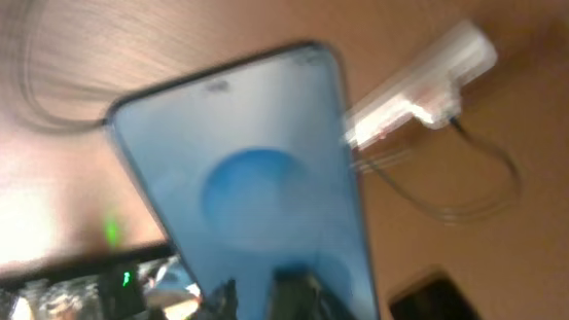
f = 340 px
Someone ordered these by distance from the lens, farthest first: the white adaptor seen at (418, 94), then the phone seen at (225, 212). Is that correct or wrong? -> correct
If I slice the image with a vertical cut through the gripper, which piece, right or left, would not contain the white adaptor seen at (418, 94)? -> left
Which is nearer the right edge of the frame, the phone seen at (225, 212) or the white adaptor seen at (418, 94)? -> the white adaptor
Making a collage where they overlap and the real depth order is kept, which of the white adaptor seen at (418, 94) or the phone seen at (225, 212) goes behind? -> the white adaptor
